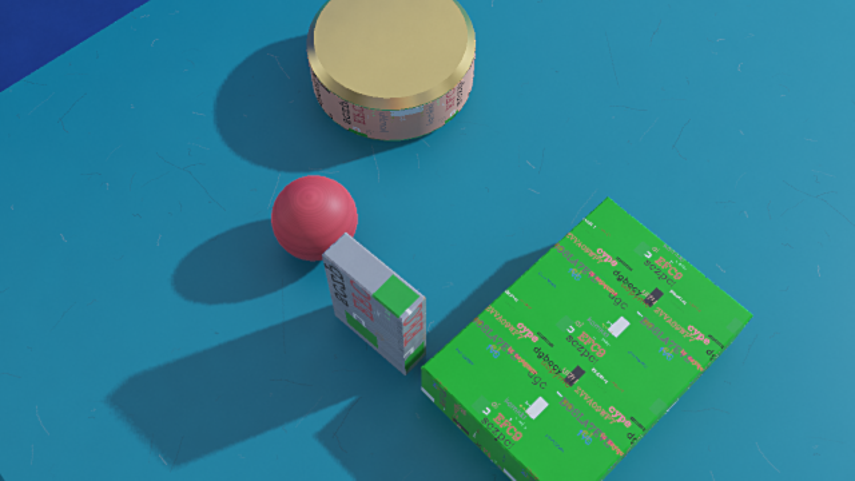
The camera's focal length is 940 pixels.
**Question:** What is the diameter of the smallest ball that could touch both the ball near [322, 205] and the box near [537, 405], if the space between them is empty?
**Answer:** 0.070 m

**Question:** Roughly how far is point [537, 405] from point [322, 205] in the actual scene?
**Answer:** 0.129 m

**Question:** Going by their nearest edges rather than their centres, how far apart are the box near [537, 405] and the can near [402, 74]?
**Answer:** 0.093 m

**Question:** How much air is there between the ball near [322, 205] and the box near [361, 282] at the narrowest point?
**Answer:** 0.016 m

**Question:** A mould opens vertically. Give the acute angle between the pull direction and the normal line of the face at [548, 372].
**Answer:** 0 deg

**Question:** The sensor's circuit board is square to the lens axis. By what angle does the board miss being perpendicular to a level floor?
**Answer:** 62 deg

